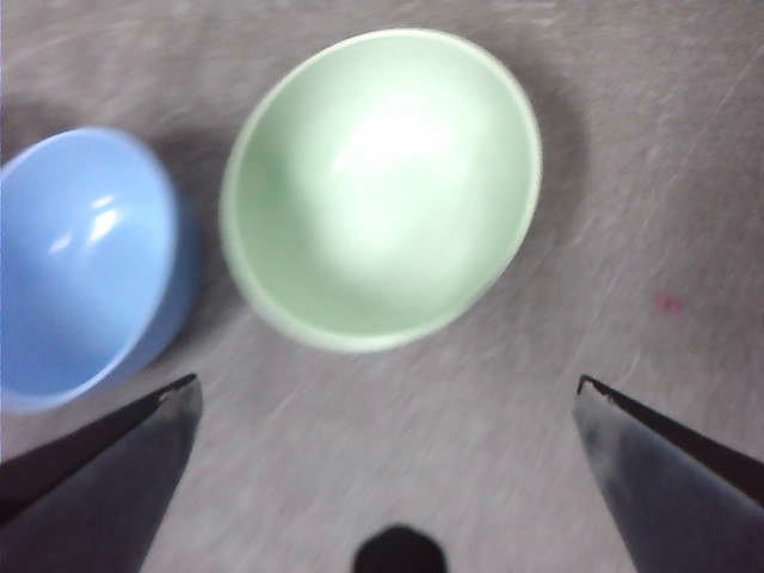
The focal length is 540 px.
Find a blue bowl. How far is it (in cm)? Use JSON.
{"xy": [99, 259], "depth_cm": 32.2}
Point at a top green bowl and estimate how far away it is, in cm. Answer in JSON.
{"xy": [383, 173], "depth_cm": 28.0}
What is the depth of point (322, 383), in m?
0.270
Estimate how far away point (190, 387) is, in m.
0.121
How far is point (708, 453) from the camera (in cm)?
9.4
